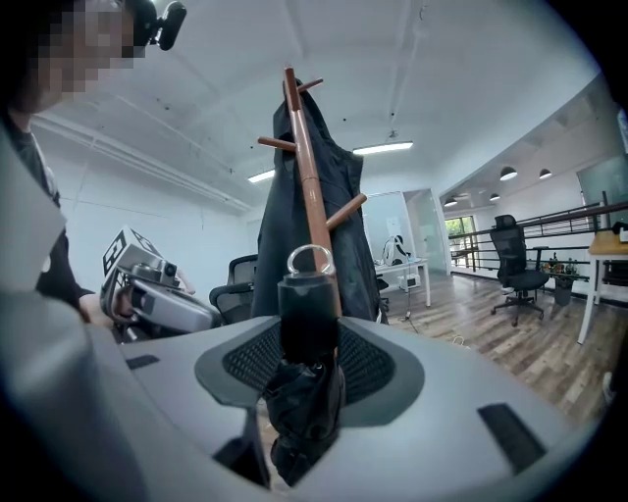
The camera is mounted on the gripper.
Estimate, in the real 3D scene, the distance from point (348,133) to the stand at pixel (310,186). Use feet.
11.4 feet.
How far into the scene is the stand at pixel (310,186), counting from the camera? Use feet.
0.8 feet.
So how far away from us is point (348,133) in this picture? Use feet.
8.8 feet.
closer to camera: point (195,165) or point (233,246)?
Point (195,165).
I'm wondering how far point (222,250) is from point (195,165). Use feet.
6.7 feet.
